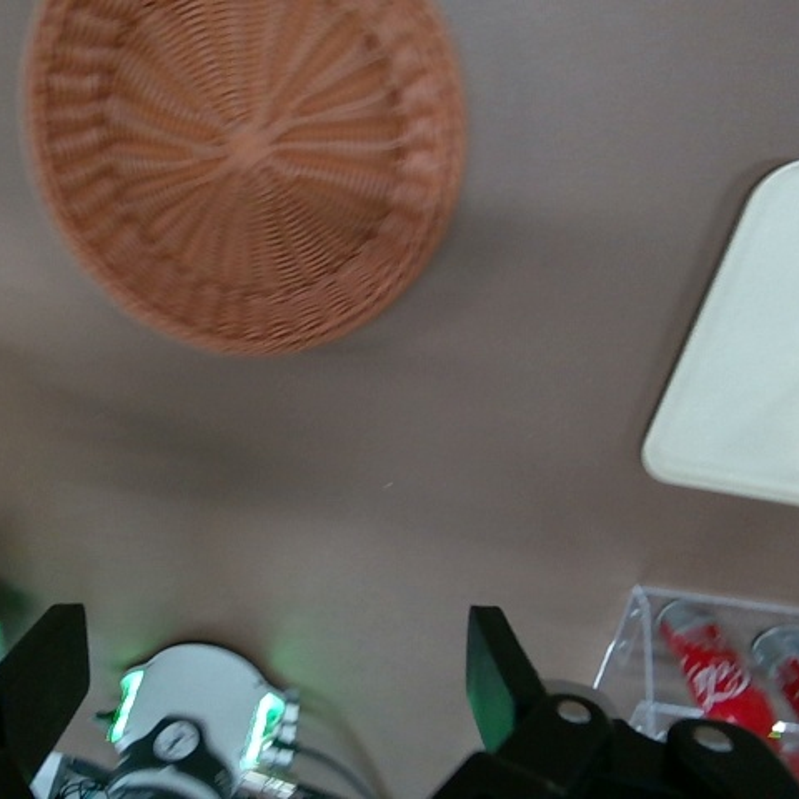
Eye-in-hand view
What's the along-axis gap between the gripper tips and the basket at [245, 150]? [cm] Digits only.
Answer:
34.0
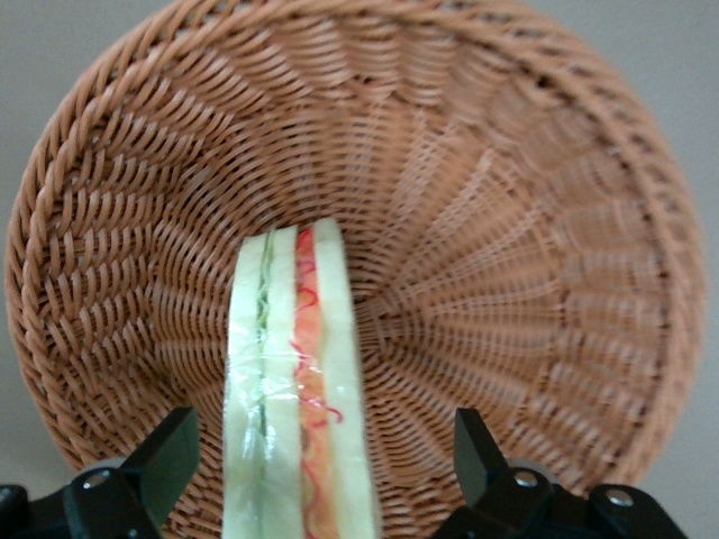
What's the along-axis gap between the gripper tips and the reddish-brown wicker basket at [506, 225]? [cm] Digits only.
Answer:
5.8
